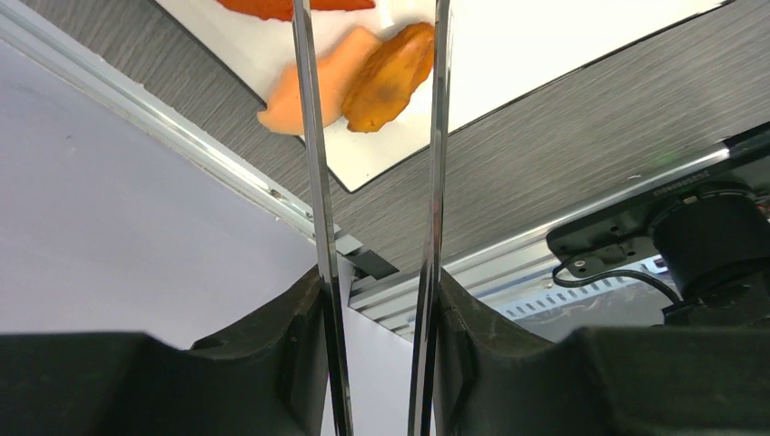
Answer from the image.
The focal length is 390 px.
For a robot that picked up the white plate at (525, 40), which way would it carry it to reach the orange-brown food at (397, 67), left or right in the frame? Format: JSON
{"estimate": "left"}

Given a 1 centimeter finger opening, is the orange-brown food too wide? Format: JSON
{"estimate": true}

